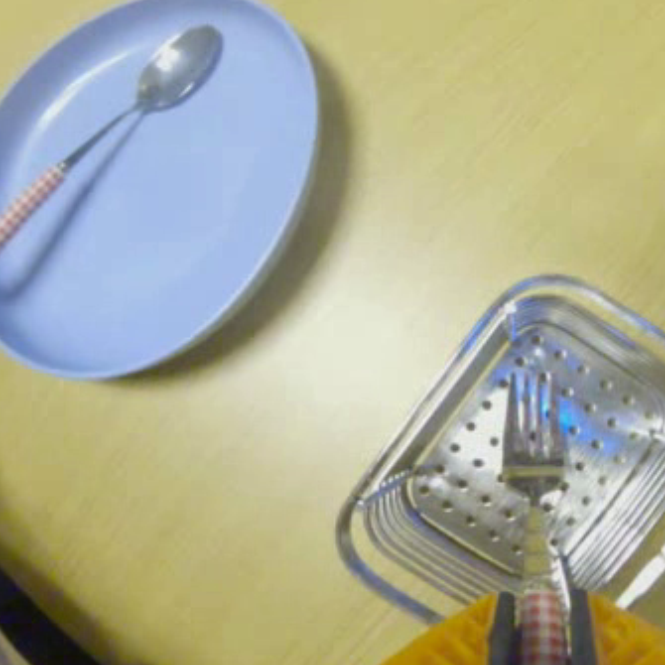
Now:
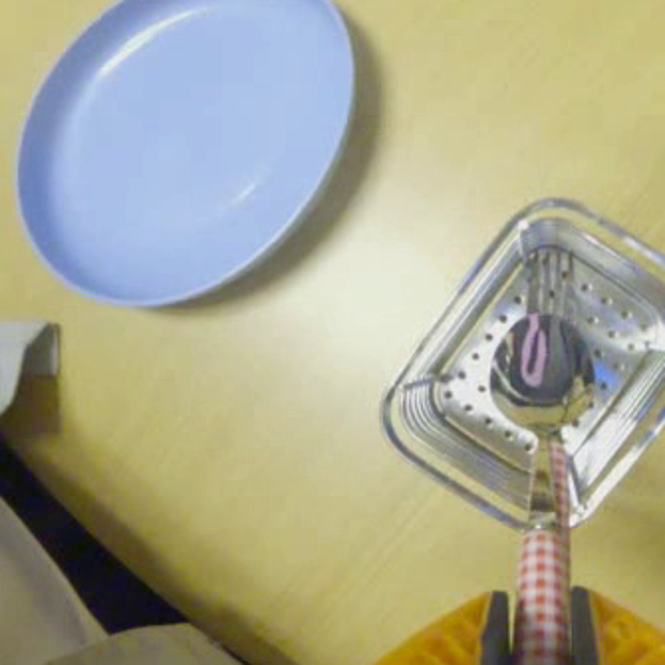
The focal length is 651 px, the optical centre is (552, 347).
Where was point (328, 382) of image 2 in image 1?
[292, 461]
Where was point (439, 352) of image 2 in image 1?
[414, 444]
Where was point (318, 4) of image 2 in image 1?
[284, 39]
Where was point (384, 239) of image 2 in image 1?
[353, 306]
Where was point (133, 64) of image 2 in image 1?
[88, 101]
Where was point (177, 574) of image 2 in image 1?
[129, 653]
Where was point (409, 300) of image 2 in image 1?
[382, 377]
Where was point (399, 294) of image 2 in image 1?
[371, 370]
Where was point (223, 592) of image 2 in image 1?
out of view
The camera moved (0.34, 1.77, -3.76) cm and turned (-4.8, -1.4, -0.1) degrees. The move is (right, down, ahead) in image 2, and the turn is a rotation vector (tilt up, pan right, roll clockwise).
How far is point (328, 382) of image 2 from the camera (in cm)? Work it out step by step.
Same point in image 1: (292, 461)
Lens distortion: too large to triangulate
Depth by eye ≈ 30.7 cm
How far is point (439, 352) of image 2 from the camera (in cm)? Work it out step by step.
Same point in image 1: (414, 444)
Lens distortion: too large to triangulate
Depth by eye ≈ 28.2 cm
